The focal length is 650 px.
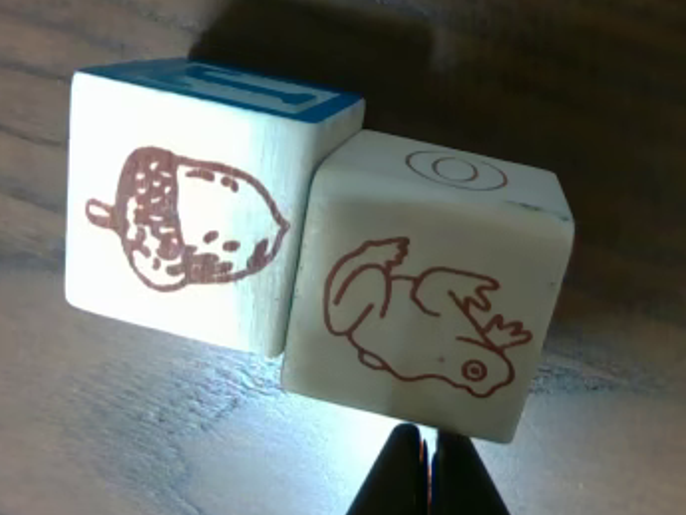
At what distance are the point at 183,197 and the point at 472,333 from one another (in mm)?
37

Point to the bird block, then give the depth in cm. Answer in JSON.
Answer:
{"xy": [428, 315], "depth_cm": 7.6}

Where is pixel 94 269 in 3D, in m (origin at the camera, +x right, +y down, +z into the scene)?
(-0.030, 0.001, 0.082)

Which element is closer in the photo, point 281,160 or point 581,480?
point 281,160

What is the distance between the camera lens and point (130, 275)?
8.1 cm

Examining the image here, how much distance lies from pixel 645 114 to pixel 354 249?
0.162 feet

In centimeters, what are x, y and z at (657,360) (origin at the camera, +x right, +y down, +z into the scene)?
(5.2, 1.7, 10.1)

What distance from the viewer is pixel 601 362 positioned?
4.08 inches

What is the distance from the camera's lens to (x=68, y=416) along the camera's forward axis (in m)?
0.132

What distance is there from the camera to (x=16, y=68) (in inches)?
4.31

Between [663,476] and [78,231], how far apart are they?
0.329 ft

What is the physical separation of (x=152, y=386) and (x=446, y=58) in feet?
0.261

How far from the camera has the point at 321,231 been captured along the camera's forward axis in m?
0.075

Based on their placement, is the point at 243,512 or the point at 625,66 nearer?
the point at 625,66

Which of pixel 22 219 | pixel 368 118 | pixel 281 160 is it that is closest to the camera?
pixel 281 160

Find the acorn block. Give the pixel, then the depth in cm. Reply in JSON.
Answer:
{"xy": [185, 211], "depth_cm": 7.7}

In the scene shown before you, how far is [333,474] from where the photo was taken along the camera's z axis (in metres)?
0.122

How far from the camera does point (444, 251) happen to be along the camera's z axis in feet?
0.240

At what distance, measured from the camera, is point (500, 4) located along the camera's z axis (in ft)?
0.293
